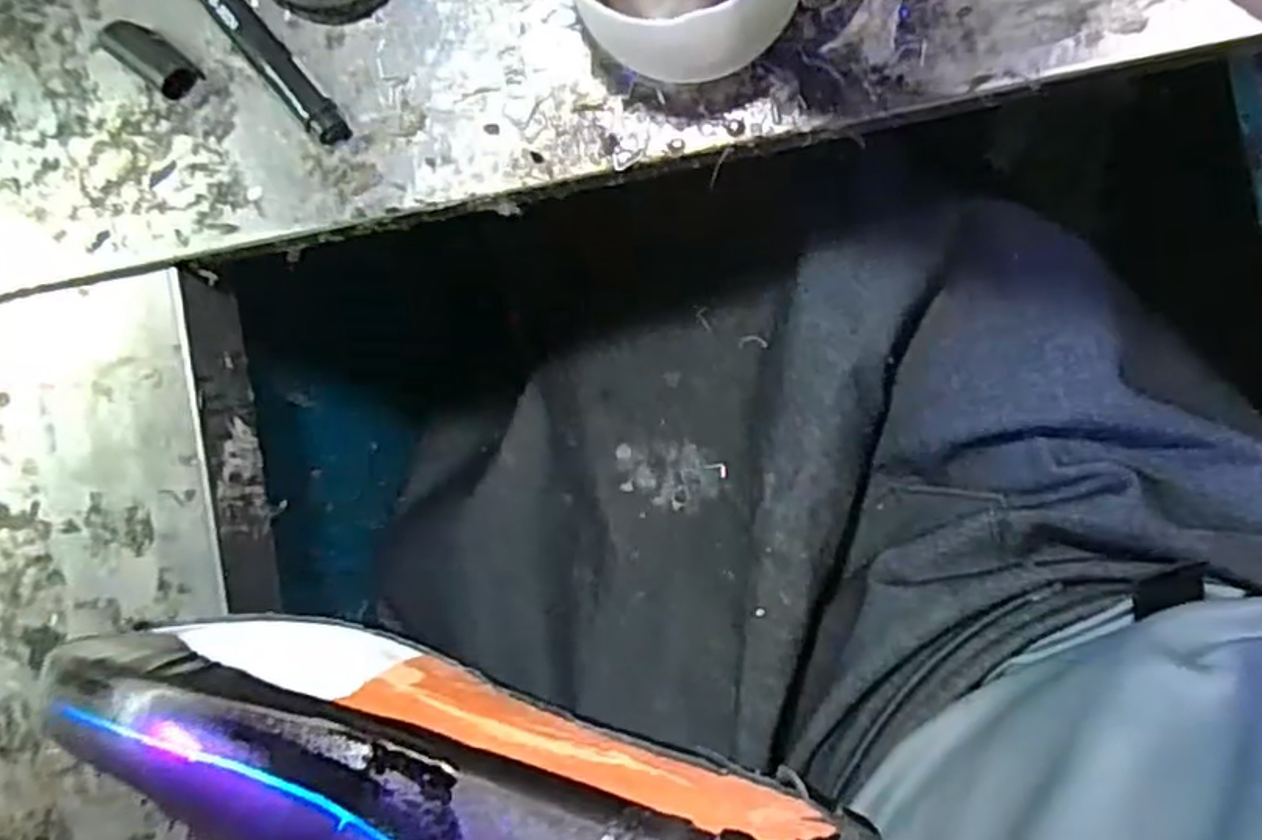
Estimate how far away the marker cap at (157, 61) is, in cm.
37.3
